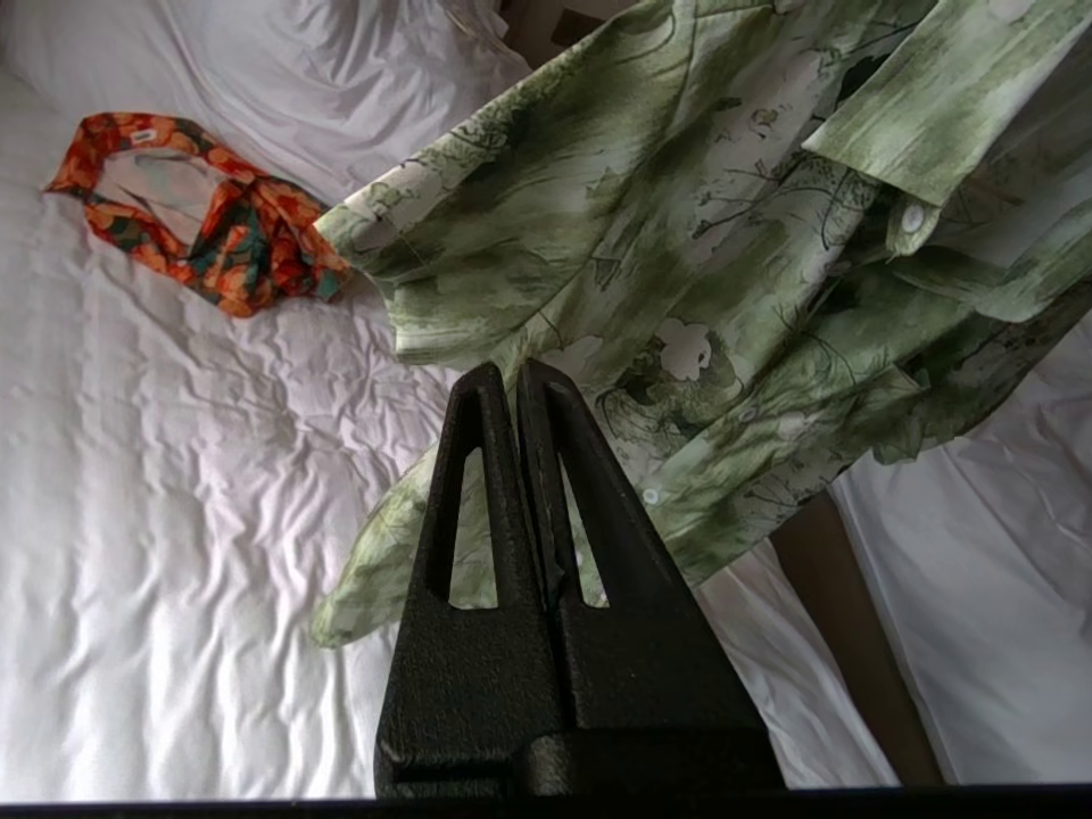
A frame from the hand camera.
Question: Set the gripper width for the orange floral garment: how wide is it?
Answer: Approx. 20.0 cm

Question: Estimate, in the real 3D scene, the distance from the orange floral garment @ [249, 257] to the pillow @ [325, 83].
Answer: Approx. 28.1 cm

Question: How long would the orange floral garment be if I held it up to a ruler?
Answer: Approx. 45.0 cm

